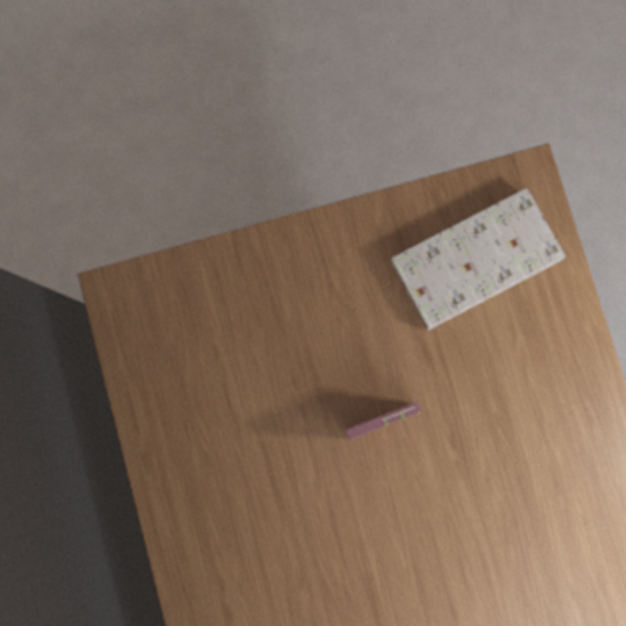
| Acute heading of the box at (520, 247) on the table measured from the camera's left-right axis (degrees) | 27 deg |
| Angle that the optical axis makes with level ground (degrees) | 80 deg |
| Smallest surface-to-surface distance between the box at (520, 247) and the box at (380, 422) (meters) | 0.123m |
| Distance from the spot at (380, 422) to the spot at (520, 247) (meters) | 0.375m |
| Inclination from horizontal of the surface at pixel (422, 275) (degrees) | 0 deg |
